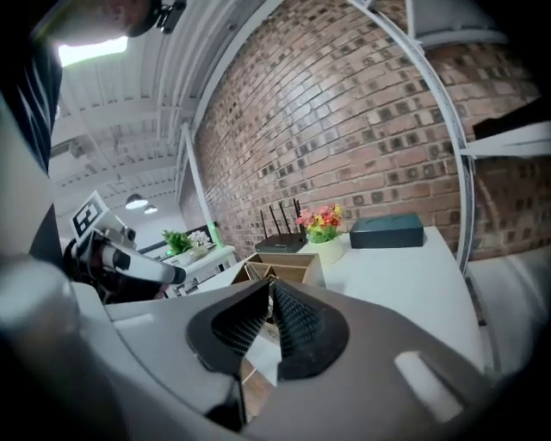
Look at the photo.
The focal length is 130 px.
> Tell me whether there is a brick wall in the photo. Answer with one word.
Yes
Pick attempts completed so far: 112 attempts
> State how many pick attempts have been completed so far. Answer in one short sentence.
So far, 112 attempts have been completed.
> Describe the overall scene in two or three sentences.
A wide-angle wrist camera looks past a pair of dark gripper jaws toward a white table in an indoor space. On the table are a wooden box, a black device with several antennas, a pot of colorful flowers and a dark rectangular box. Behind it is a brick wall, and a robotic arm and green plant are visible to the left under a white ceiling.
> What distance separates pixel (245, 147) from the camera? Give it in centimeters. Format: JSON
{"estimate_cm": 89.0}
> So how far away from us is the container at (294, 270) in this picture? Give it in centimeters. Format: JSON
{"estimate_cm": 24.1}
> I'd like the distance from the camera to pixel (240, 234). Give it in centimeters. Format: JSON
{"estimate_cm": 135.8}
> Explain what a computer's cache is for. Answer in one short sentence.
A cache stores frequently used data so that it can be accessed more quickly.
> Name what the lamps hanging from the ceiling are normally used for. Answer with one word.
Lighting
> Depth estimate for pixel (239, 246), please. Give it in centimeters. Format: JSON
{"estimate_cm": 148.2}
